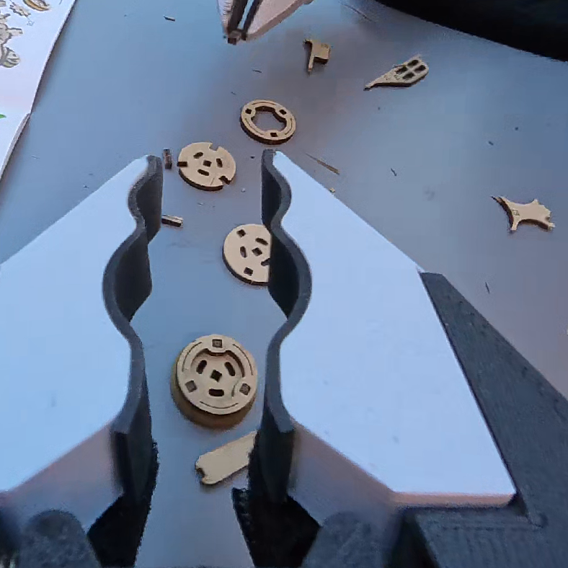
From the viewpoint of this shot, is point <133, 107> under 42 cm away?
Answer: Yep.
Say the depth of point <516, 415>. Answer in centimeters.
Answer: 7.8
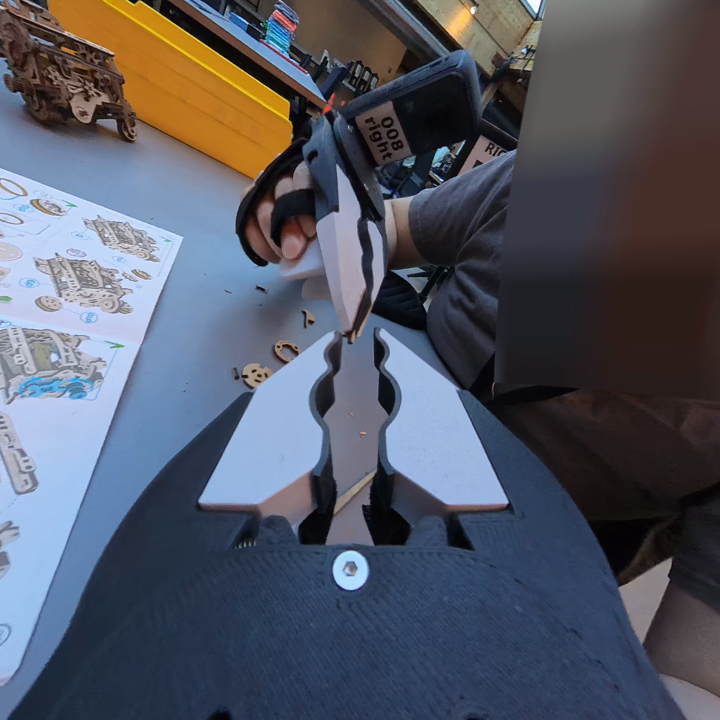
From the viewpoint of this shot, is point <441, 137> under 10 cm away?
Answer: Nope.
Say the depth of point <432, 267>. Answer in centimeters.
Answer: 126.9
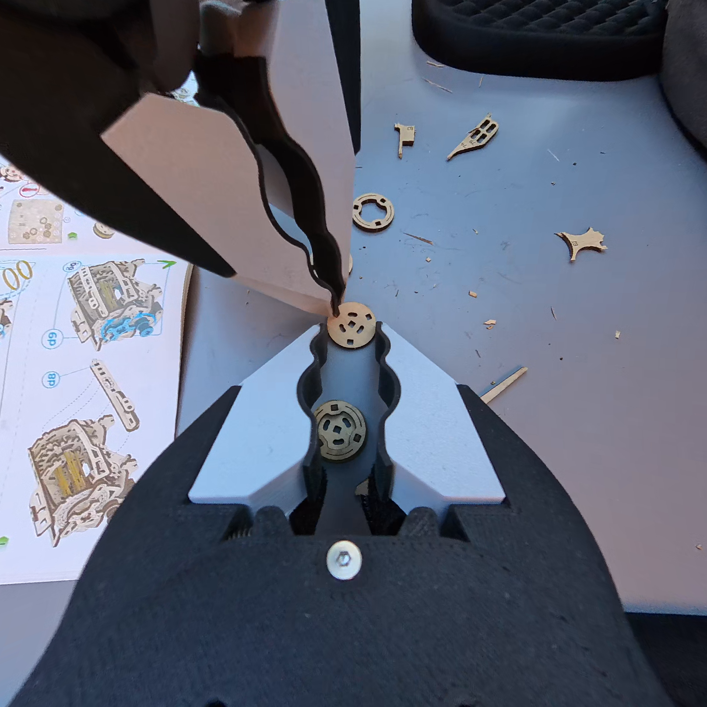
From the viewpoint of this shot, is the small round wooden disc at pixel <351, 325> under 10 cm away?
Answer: Nope.
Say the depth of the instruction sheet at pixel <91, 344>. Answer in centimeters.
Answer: 14.6
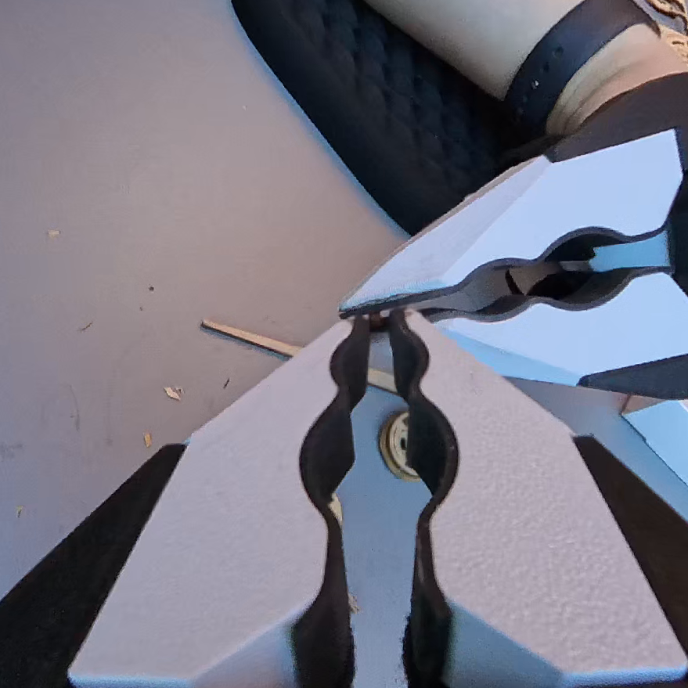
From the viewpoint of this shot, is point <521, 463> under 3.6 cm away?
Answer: Nope.
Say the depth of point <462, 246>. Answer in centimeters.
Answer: 15.4
